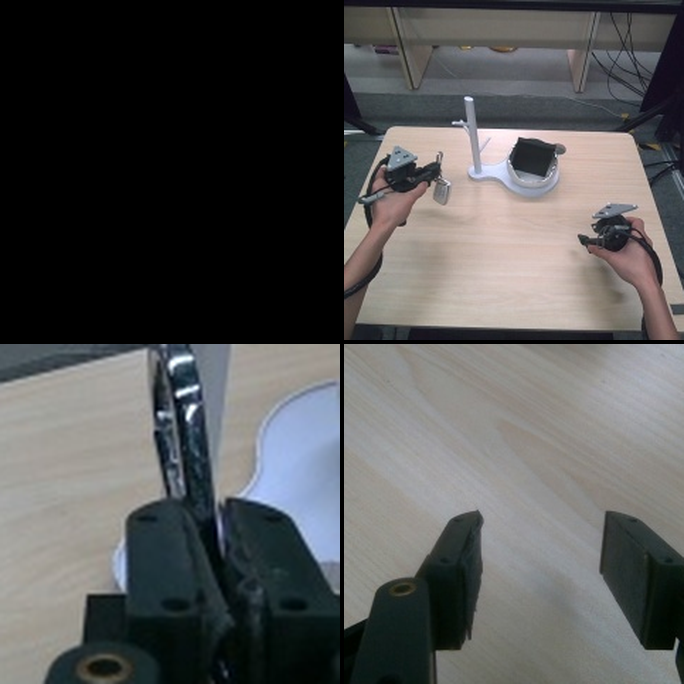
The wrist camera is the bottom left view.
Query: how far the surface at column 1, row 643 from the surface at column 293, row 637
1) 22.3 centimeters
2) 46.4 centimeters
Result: 1
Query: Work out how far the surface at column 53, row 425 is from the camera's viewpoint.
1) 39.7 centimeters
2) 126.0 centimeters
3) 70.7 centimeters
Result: 1
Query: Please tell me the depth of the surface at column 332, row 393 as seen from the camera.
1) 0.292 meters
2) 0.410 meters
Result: 2
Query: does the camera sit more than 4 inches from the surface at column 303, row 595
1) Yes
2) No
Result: 2
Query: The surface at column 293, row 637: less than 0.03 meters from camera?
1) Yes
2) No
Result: 2
